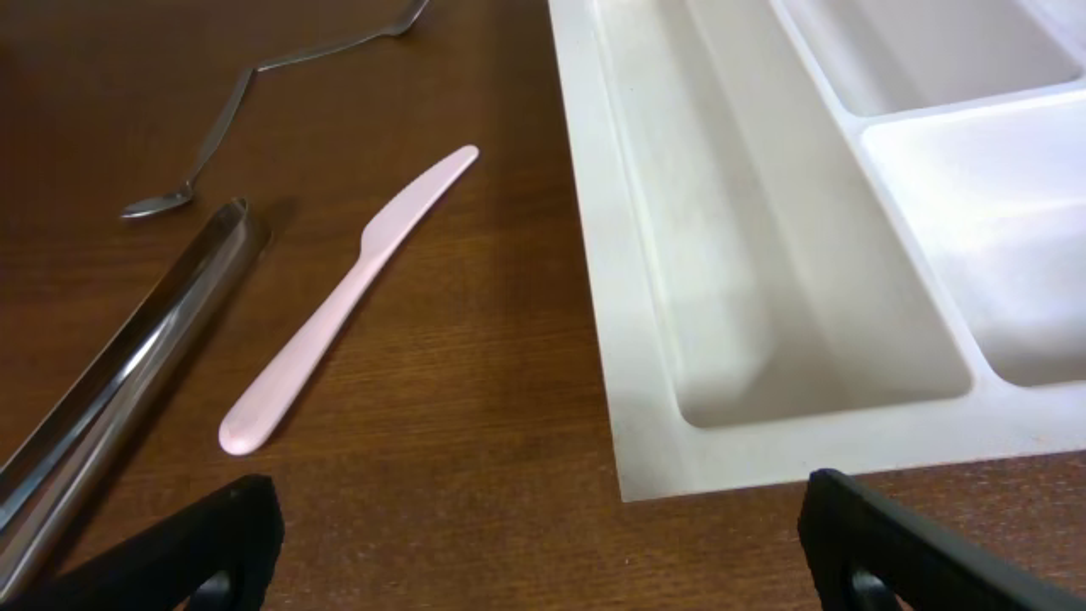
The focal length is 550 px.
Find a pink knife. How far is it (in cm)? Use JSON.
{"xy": [262, 406], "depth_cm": 21.8}
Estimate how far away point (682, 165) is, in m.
0.252
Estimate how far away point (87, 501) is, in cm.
21.3
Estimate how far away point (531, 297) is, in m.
0.229
